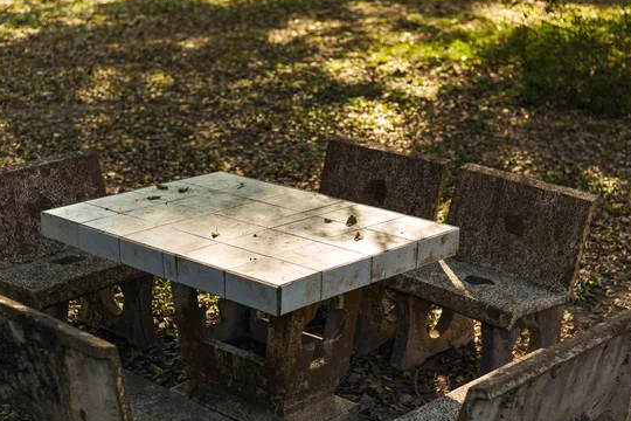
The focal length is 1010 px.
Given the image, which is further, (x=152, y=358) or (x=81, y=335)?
(x=152, y=358)

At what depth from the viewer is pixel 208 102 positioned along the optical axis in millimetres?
12459

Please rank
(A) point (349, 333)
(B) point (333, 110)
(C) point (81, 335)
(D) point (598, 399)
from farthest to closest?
(B) point (333, 110) → (A) point (349, 333) → (D) point (598, 399) → (C) point (81, 335)

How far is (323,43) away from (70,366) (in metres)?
11.4

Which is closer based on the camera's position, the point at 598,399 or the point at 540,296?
the point at 598,399

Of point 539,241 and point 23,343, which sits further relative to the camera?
point 539,241

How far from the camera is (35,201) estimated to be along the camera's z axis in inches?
262

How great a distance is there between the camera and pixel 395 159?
6917mm

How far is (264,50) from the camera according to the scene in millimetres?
14657

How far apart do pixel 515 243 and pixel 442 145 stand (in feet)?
15.2

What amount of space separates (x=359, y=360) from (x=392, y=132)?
5.15 m

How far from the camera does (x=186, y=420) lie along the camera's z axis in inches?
202

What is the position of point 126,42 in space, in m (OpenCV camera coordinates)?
(-2.83, -2.52, 15.19)

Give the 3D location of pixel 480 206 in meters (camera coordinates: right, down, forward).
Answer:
(1.09, -0.03, 6.67)

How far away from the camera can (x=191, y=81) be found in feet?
43.6

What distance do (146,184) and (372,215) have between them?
463cm

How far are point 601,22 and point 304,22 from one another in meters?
5.63

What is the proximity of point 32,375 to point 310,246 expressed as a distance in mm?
1528

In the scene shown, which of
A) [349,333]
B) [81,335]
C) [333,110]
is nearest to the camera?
[81,335]

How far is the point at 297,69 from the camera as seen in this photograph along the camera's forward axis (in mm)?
13682

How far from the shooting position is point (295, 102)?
12342 millimetres

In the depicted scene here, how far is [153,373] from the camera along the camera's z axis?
6.38 metres

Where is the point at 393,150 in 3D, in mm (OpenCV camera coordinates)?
(534, -413, 6960)
